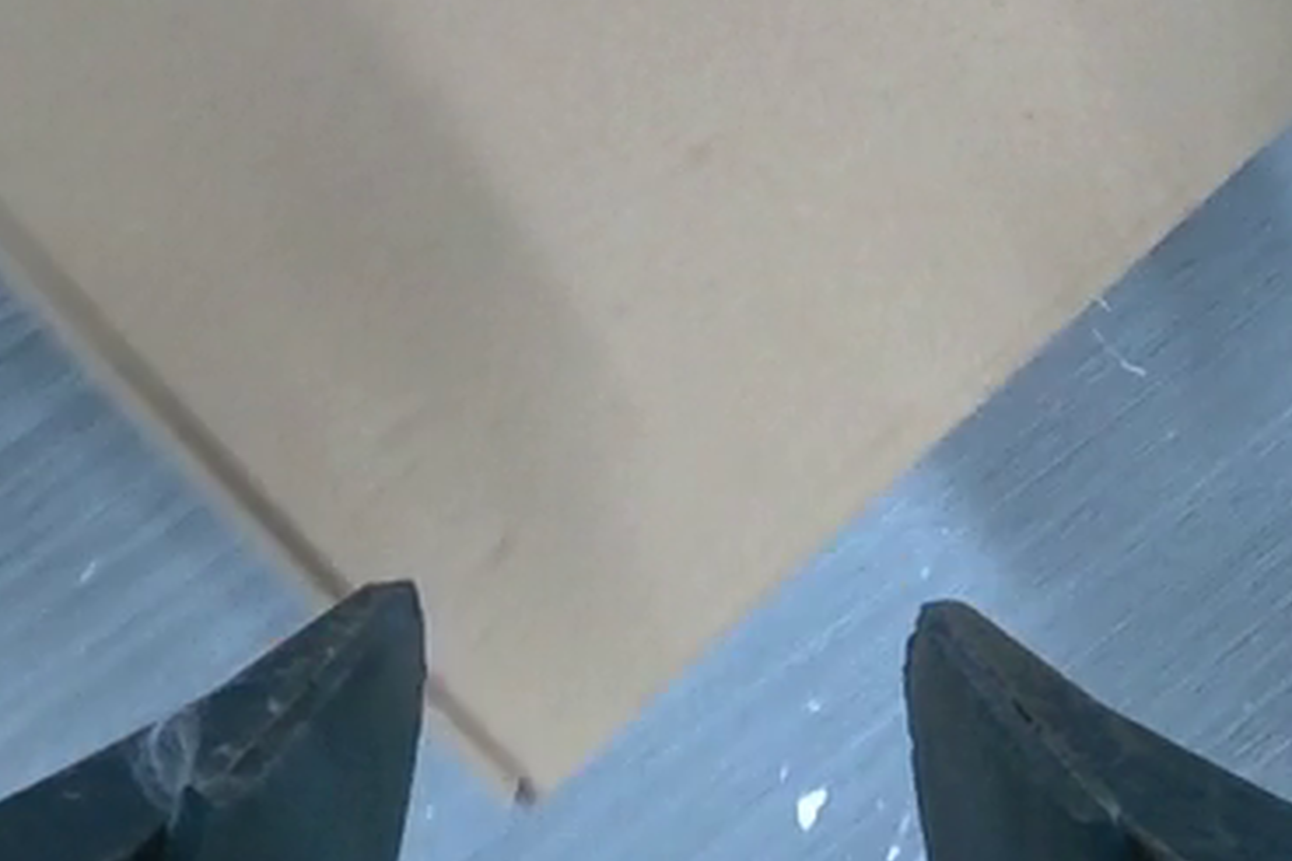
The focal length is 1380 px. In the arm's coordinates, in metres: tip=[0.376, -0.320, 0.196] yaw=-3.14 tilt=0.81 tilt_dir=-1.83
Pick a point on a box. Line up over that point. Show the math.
Box: at (603, 71)
Where the gripper would land: (499, 474)
Gap right in the picture ≈ 0.019 m
Gap up in the picture ≈ 0.074 m
Picture right, in the arm's axes = (cos(yaw), sin(yaw)) = (cos(-3.14), sin(-3.14)) = (-1.000, -0.002)
Picture up, in the arm's axes = (-sin(yaw), cos(yaw)) = (0.002, -1.000)
Move = gap right · picture right + gap up · picture up = 0.019 · (-1.000, -0.002) + 0.074 · (0.002, -1.000) = (-0.019, -0.074) m
Goal = tip + move = (0.376, -0.320) + (-0.019, -0.074) = (0.357, -0.394) m
Length of the move = √((-0.019)² + (-0.074)²) = 0.076 m
Lined up to begin with (within 0.02 m)? 0.076 ≥ 0.02, so no
